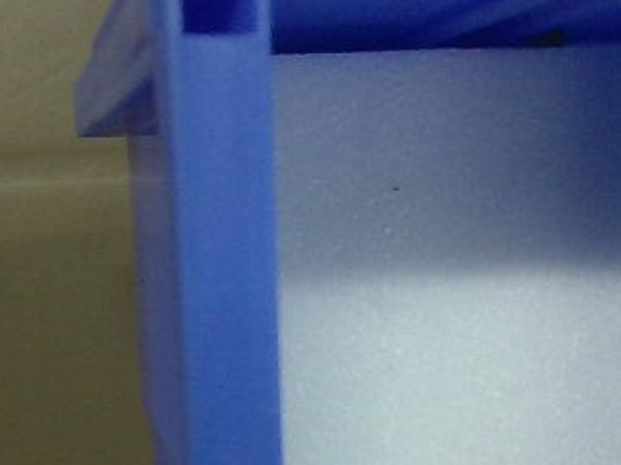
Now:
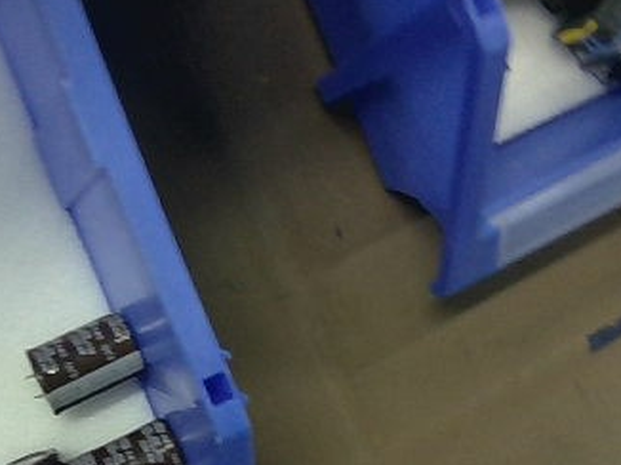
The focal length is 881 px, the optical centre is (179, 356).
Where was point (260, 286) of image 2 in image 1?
out of view
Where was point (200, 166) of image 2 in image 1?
out of view
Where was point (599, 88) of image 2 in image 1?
out of view
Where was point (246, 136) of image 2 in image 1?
out of view
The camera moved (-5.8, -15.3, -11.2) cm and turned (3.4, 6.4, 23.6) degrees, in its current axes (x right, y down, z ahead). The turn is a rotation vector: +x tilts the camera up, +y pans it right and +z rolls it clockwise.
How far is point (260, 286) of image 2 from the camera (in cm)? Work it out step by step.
Match in image 1: out of view, so can't triangulate
Estimated depth ~ 42.8 cm
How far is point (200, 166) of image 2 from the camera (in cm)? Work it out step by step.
Match in image 1: out of view, so can't triangulate
Estimated depth ~ 41.8 cm
